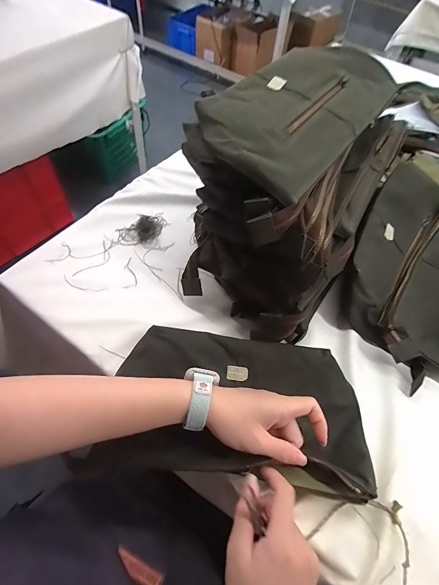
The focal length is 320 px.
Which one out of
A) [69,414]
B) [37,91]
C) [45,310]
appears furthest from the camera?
[37,91]

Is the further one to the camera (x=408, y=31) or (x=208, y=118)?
(x=408, y=31)

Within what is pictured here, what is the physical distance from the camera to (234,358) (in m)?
0.432

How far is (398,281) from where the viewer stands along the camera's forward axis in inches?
20.48

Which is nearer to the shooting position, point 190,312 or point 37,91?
point 190,312

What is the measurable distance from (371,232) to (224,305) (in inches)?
9.85

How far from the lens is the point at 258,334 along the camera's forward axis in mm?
436

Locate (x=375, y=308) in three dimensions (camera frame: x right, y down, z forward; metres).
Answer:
(0.235, 0.025, 0.485)

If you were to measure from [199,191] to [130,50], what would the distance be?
1061mm

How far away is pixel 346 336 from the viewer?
488 millimetres

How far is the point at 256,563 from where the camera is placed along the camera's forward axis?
0.931ft

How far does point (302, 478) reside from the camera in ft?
1.183

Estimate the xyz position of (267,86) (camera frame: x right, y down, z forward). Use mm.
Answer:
(63, -273, 426)

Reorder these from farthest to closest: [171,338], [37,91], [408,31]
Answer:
1. [408,31]
2. [37,91]
3. [171,338]

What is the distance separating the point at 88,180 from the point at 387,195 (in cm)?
159.2

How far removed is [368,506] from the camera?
36.7cm

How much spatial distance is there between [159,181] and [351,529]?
0.635m

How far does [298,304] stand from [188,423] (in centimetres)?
19.8

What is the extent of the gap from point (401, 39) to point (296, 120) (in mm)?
1881

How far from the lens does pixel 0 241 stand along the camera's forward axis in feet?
5.117

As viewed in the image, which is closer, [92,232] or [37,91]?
[92,232]

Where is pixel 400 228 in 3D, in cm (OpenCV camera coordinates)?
(30.1, -10.6, 53.5)

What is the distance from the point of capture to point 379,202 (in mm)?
515
